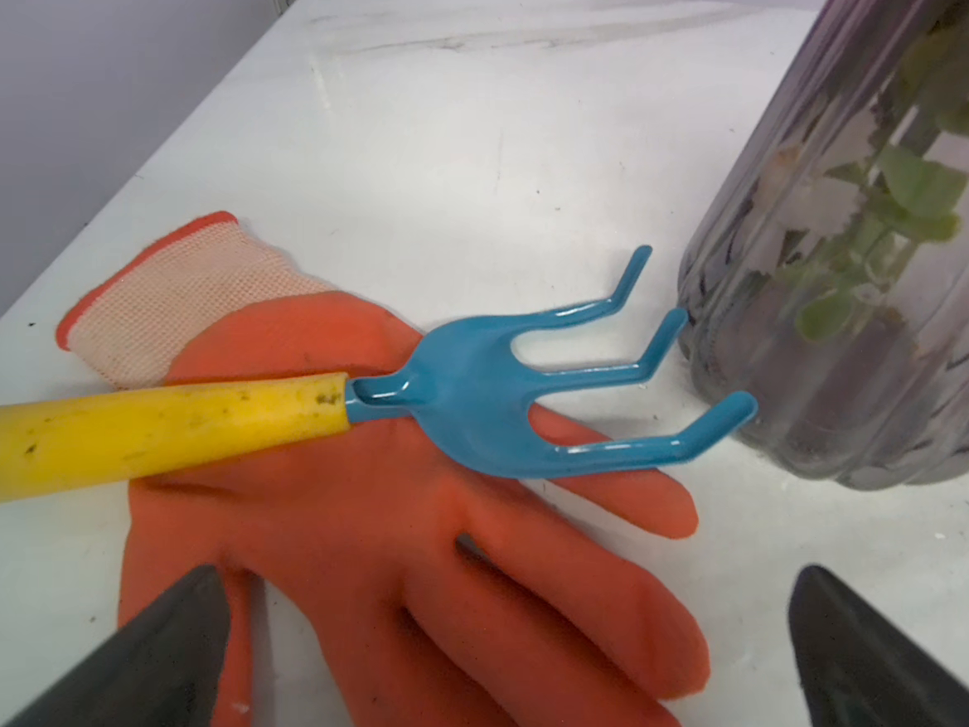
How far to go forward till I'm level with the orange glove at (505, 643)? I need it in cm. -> 1.8 cm
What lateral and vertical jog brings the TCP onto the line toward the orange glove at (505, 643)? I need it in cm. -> 0.3 cm left; 4.0 cm down
